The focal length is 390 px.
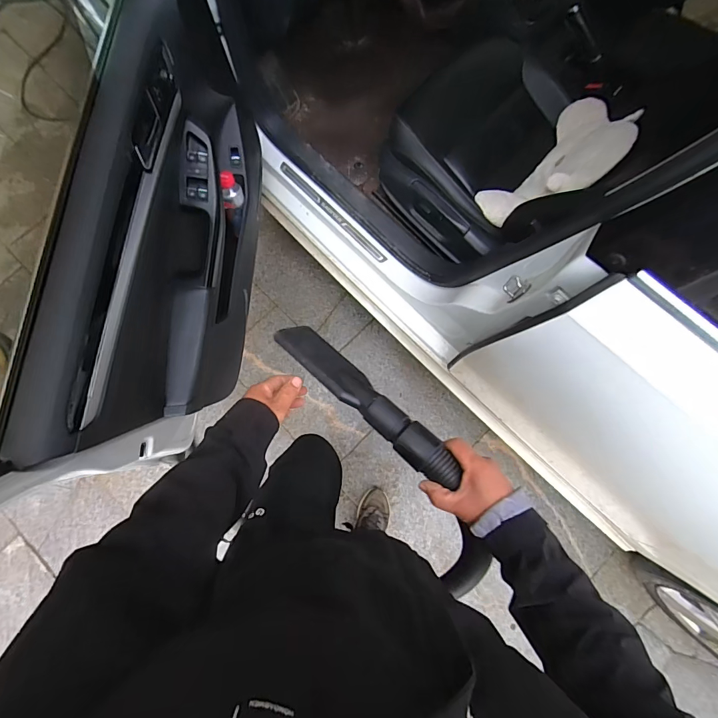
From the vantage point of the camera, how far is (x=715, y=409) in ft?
1.970

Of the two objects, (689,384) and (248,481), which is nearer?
(248,481)

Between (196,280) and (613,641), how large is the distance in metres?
0.844

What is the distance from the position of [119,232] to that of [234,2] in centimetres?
70.2

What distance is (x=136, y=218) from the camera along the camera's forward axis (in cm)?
61.0

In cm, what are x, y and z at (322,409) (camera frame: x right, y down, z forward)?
(-13.9, 19.3, 149.9)

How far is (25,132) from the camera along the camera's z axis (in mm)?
1509

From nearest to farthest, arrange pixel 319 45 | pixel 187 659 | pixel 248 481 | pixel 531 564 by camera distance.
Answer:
pixel 187 659 → pixel 531 564 → pixel 248 481 → pixel 319 45

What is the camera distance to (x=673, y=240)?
1.581ft

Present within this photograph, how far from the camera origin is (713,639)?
3.740ft

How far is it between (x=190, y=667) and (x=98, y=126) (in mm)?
683

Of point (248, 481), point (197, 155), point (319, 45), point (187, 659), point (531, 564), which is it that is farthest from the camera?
point (319, 45)

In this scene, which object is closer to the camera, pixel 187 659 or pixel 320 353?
pixel 187 659

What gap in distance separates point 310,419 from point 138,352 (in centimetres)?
89.7

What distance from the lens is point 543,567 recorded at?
0.431 meters

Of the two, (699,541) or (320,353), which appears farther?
(699,541)

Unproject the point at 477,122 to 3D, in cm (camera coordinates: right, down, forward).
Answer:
(34.9, -69.8, 115.2)

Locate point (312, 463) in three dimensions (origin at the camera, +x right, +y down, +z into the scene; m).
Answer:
(-0.094, 0.209, 0.779)

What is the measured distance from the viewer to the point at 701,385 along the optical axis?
0.602 metres

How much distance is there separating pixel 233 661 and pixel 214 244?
2.492 feet

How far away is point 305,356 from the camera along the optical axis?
598 millimetres

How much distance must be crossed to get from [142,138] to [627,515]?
51.04 inches

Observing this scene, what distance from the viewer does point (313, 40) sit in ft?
4.204
